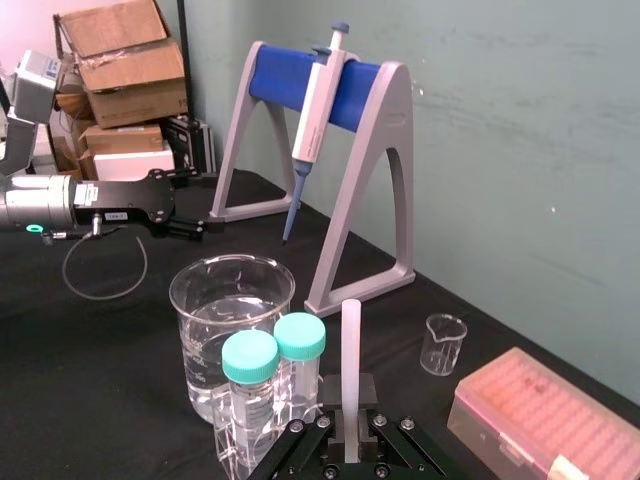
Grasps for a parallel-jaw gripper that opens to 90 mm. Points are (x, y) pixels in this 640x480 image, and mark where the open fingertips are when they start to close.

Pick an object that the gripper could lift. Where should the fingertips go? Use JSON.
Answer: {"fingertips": [[411, 338], [470, 358]]}

